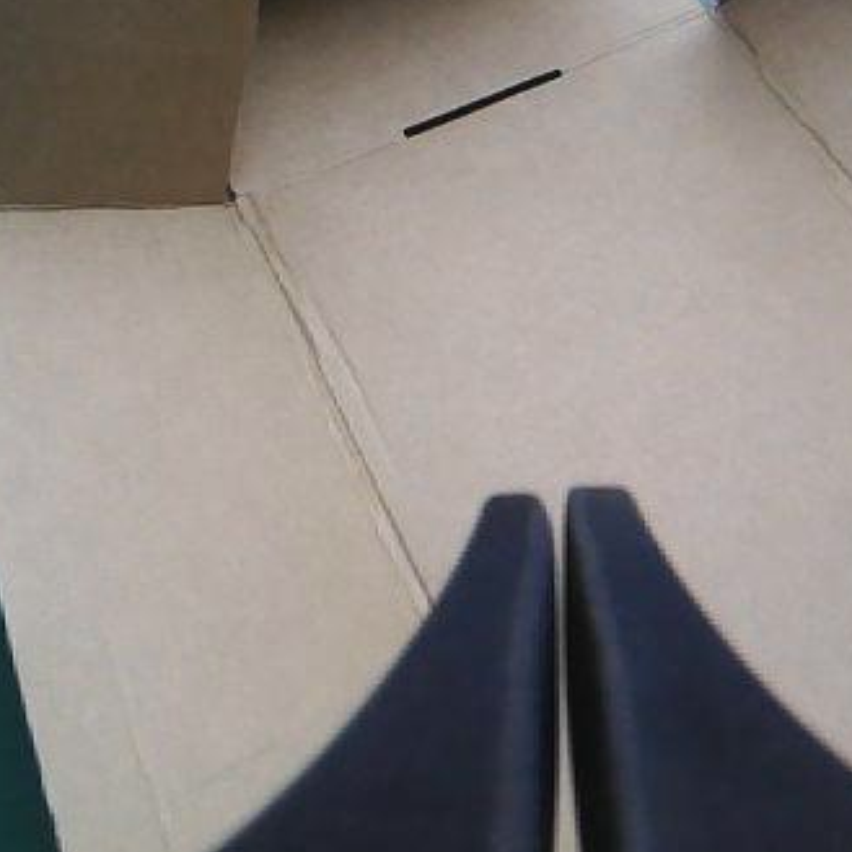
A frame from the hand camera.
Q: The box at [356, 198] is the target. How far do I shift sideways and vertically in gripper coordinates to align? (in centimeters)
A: 6.0 left, then 5.8 down
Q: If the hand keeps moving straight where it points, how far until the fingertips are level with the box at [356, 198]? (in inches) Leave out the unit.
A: 11.4
